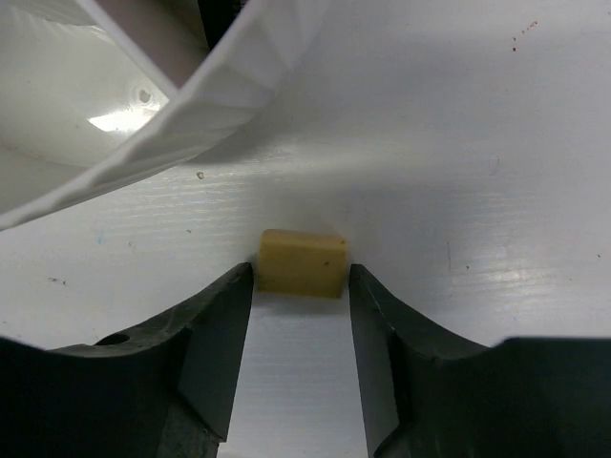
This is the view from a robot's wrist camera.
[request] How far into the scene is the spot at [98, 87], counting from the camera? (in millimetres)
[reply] Estimated at 121 millimetres.
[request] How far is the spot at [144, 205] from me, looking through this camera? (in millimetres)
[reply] It's roughly 144 millimetres from the lens.
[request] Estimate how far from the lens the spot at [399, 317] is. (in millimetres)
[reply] 91 millimetres or so.
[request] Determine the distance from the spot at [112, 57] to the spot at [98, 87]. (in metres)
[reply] Somewhere around 0.011 metres.
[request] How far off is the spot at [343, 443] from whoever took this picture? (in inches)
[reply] Somewhere near 6.8 inches.
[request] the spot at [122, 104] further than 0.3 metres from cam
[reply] No
